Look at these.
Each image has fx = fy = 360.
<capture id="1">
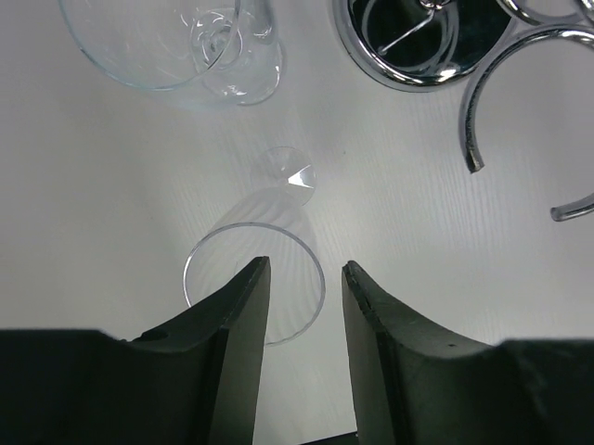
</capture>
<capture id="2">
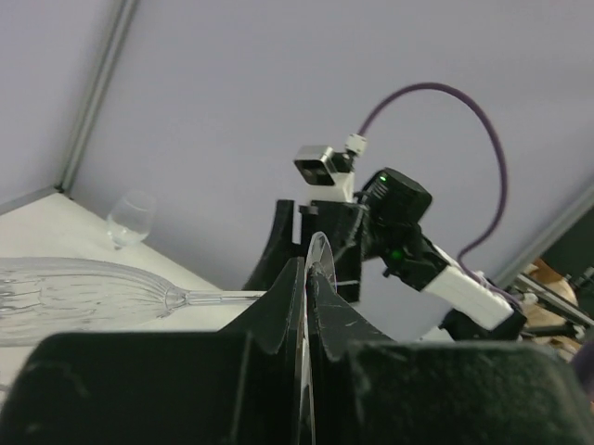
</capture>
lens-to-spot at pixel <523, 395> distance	3.0 cm
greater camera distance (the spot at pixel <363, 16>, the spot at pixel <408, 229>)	The spot at pixel <363, 16>
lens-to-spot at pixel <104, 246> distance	79.7 cm
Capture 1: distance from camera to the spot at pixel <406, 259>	35.4 cm
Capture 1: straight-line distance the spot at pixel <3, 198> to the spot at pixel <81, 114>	11.8 cm
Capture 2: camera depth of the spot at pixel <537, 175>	75.8 cm
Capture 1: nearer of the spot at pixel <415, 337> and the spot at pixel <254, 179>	The spot at pixel <415, 337>
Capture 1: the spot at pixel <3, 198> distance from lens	34.3 cm
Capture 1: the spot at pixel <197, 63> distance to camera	30.4 cm
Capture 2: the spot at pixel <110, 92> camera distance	82.2 cm
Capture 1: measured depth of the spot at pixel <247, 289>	10.8 cm
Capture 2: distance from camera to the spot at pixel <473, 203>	79.8 cm
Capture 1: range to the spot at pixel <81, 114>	31.8 cm
